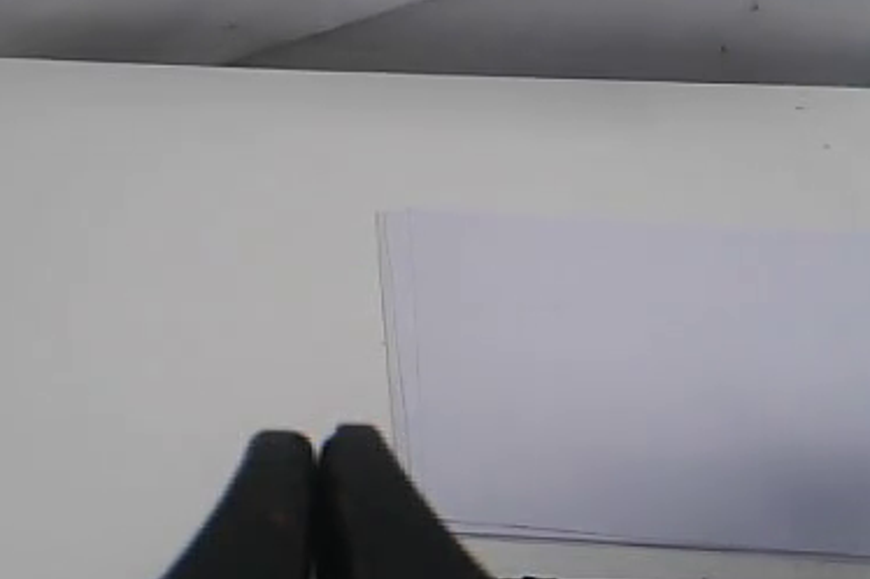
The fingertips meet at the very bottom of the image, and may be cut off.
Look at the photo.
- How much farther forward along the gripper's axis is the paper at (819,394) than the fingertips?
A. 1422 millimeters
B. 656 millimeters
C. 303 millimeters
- C. 303 millimeters
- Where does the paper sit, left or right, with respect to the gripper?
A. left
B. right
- B. right
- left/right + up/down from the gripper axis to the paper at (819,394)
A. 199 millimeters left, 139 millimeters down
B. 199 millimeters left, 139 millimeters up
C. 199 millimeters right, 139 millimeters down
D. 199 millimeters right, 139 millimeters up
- C. 199 millimeters right, 139 millimeters down
